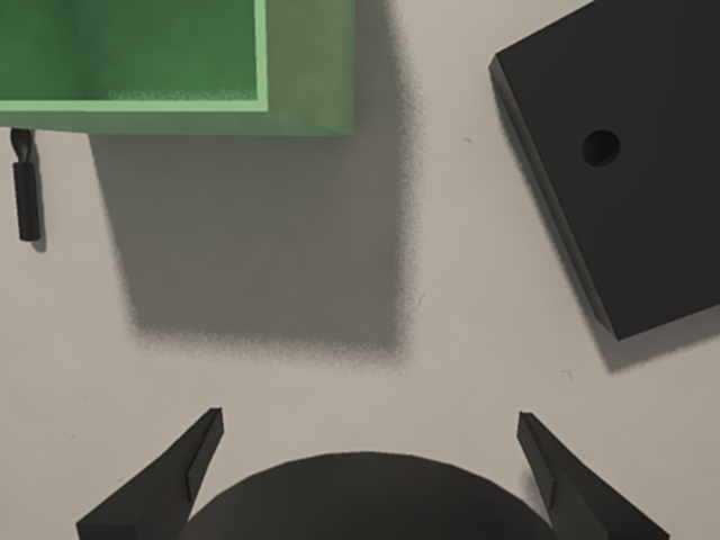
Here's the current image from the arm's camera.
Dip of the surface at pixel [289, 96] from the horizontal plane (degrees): 90 degrees
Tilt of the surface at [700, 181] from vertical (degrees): 90 degrees
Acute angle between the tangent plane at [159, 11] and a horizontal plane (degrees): 0 degrees
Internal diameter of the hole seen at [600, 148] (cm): 1 centimetre
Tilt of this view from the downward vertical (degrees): 16 degrees
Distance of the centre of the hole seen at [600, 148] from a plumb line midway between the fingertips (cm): 9 centimetres
